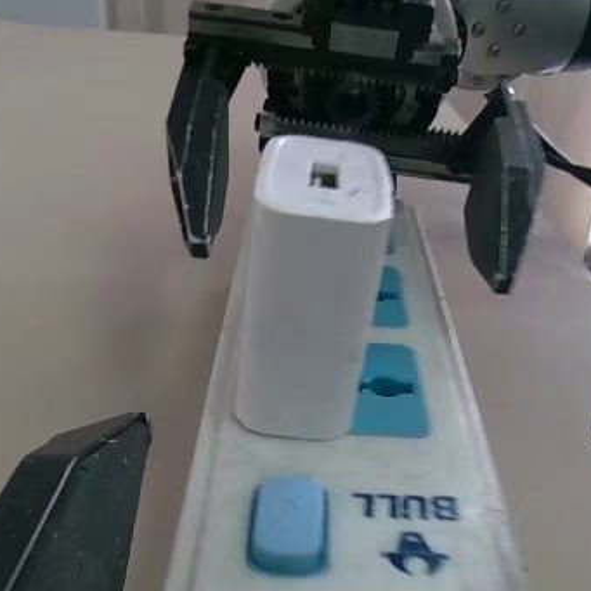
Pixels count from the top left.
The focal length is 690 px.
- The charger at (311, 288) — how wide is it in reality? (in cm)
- roughly 2.2 cm
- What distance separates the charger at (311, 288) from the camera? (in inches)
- Approximately 4.4 in.
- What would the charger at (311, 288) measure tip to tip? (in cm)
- I make the charger at (311, 288) about 5.7 cm.
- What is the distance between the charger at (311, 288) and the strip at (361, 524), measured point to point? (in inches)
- Straight line: 1.6 in.
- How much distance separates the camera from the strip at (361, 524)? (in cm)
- About 11.5 cm.
